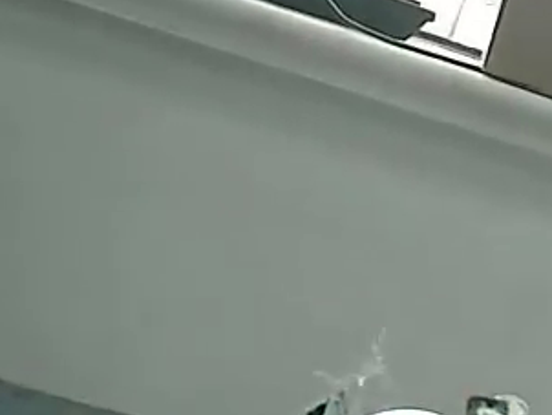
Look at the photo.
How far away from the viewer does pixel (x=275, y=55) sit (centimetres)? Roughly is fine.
43 cm
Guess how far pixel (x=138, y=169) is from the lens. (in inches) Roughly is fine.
19 in
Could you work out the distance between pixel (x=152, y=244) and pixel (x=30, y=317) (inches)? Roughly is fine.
4 in
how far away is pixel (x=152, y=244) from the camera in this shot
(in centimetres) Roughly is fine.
50 cm
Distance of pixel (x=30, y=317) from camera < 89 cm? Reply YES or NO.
YES
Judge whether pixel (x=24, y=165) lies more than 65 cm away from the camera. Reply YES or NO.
NO
